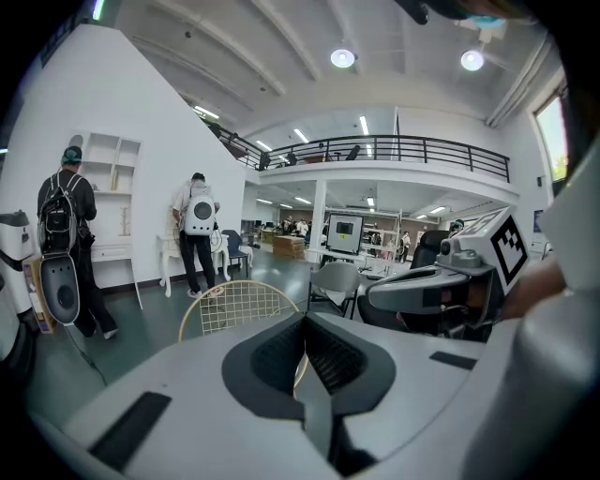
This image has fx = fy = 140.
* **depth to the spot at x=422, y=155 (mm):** 2591
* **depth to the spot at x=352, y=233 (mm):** 1656
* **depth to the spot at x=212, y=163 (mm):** 1981
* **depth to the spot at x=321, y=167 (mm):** 3496
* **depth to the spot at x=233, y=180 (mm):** 2440
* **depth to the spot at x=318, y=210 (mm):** 3708
